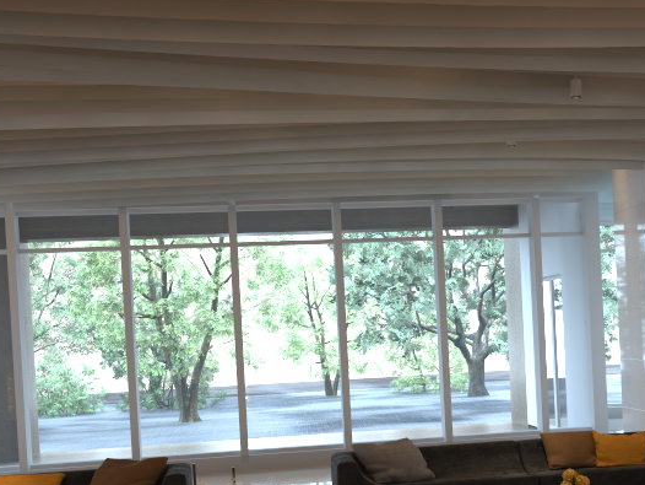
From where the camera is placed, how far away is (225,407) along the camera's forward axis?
579 inches

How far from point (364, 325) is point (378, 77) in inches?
284

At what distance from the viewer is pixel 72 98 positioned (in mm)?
8953

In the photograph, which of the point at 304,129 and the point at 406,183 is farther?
the point at 406,183

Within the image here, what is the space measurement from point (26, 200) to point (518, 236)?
644 cm

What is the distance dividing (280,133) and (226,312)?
4948mm

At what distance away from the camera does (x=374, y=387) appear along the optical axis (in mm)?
14844

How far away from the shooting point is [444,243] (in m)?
15.1

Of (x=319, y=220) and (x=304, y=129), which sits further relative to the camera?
(x=319, y=220)

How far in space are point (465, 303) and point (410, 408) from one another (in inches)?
64.6

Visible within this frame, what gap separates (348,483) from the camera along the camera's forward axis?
385 inches

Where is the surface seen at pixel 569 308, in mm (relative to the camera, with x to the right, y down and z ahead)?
(3481, 919, 15108)

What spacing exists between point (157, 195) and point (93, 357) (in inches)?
90.3

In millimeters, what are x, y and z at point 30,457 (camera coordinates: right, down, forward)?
(-3742, 2782, 14446)

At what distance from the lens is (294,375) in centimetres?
1479

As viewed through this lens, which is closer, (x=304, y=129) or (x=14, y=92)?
(x=14, y=92)

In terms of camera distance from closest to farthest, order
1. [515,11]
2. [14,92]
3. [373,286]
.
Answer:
[515,11], [14,92], [373,286]

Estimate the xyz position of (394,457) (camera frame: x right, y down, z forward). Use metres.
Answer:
(0.67, 2.05, 10.29)

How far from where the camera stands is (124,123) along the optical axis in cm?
920

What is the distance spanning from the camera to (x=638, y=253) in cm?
1292

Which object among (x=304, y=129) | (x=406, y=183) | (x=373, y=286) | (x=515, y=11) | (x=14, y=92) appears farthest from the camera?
(x=373, y=286)

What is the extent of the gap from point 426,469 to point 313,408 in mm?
4608

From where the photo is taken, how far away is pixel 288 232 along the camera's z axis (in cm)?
1495
